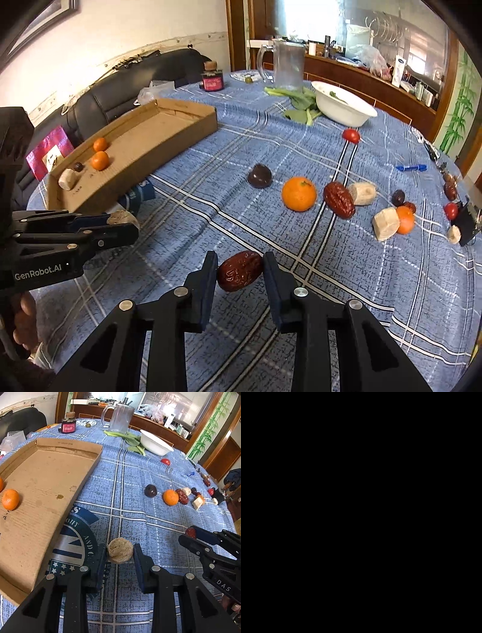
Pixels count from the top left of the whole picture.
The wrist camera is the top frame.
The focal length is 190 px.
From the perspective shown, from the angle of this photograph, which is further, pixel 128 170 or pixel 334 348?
pixel 128 170

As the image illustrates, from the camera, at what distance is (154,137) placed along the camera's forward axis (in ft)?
0.961

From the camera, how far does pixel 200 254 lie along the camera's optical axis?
0.161 meters

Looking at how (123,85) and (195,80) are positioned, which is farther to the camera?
(195,80)

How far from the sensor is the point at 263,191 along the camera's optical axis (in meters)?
0.203

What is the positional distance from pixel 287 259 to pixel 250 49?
4.625 ft

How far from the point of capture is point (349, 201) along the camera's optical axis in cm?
16.6

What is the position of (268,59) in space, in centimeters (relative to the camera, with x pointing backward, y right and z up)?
(-90.9, 19.5, 96.8)

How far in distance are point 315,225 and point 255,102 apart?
0.316m

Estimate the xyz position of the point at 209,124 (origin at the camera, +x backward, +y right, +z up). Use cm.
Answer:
(-26.9, -4.5, 13.1)

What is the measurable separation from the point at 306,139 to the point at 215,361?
1.004 ft

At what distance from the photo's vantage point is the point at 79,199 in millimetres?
210

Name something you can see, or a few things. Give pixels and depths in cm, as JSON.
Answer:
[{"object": "wrinkled red date", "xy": [240, 271], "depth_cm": 10.7}, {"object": "tangerine", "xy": [299, 194], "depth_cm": 17.0}, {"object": "blue checked tablecloth", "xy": [211, 168], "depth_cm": 23.0}, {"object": "dark plum-like fruit", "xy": [259, 175], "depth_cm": 19.7}]

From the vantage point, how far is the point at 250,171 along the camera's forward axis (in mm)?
222

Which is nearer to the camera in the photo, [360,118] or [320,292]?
[320,292]

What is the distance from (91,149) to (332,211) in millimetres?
439

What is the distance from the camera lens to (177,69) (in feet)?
3.173

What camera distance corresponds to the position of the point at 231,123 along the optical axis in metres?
0.305
